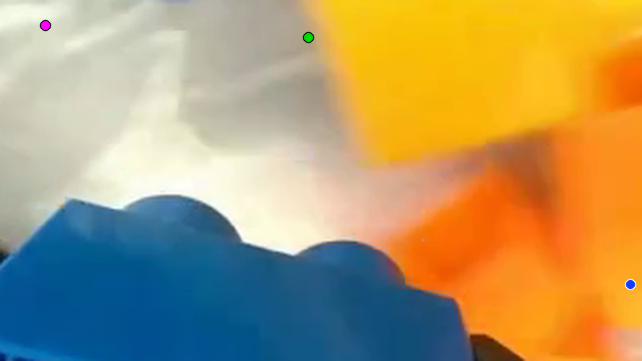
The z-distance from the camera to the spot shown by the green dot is 138 mm.
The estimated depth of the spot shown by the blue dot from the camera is 130 mm.
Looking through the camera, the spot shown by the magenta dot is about 139 mm away.
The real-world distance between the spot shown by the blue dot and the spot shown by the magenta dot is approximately 130 mm.
